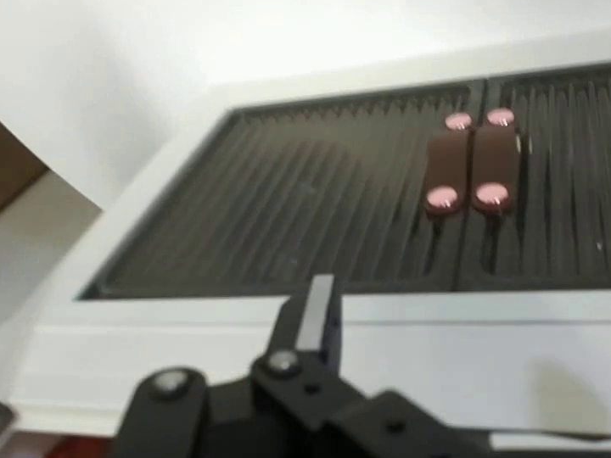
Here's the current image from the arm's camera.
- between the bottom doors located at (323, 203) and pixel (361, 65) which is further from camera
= pixel (361, 65)
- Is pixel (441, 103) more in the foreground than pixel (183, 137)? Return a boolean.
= true
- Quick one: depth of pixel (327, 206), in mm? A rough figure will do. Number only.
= 343
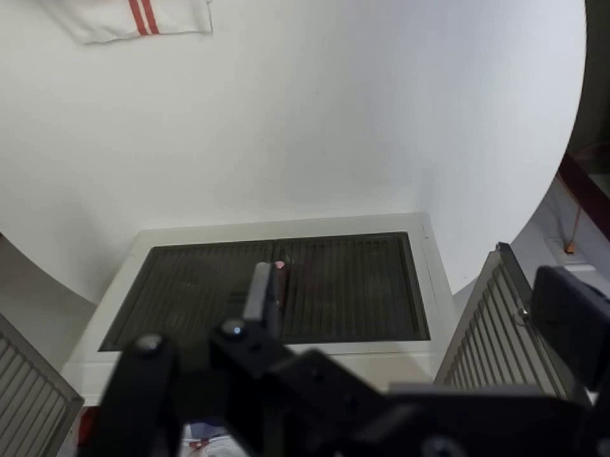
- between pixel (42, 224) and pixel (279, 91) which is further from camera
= pixel (42, 224)
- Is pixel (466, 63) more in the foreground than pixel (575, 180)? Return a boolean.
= true
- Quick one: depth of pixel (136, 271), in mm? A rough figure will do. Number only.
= 703
